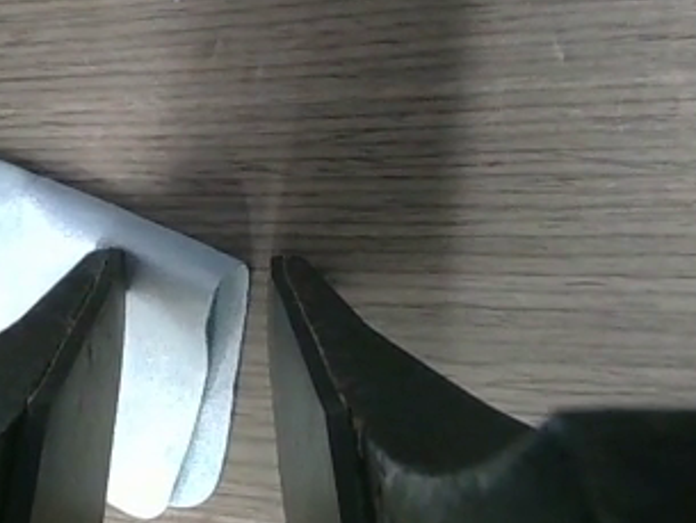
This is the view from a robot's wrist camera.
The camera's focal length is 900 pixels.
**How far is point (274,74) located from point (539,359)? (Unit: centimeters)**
My estimate is 6 centimeters.

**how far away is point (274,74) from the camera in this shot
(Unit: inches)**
I'd say 5 inches.

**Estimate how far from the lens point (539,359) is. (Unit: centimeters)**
That's 15 centimeters.

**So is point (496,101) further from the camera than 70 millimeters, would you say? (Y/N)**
Y

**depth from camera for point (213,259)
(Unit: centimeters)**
Point (213,259) sits about 15 centimeters away.

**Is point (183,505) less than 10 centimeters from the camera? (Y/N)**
N

